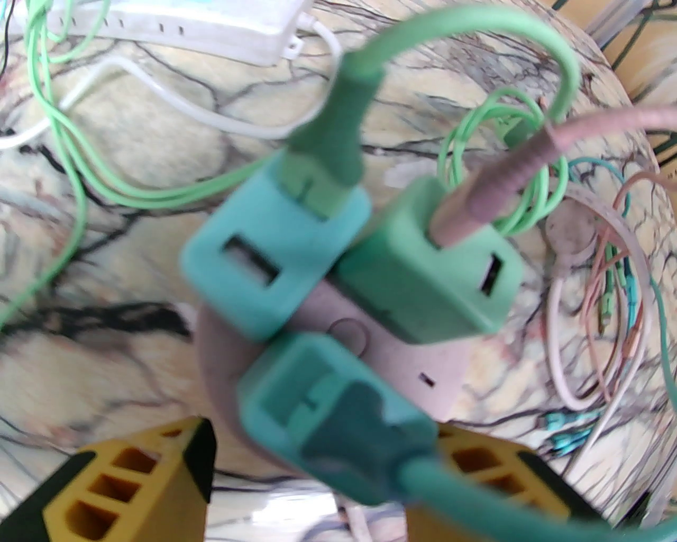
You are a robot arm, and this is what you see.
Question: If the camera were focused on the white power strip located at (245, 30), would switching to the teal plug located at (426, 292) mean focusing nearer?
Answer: Yes.

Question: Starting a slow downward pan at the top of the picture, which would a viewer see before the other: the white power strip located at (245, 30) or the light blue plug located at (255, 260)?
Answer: The white power strip.

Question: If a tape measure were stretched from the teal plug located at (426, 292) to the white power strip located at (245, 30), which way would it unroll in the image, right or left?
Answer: Left.

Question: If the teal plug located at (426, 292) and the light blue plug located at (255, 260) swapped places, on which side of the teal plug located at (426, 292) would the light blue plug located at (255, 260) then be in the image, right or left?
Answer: Right.

